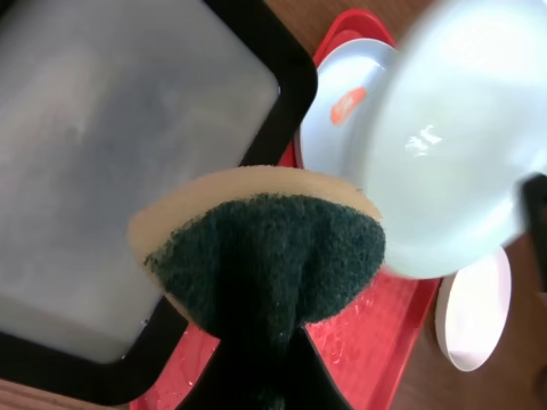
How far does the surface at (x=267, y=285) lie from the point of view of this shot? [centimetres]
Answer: 7.4 centimetres
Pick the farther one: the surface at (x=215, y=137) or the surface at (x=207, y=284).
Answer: the surface at (x=215, y=137)
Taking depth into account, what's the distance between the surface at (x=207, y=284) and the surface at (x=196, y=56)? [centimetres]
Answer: 22.9 centimetres
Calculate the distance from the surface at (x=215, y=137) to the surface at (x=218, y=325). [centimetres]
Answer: 21.6 centimetres
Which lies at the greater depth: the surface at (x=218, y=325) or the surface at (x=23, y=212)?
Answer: the surface at (x=23, y=212)
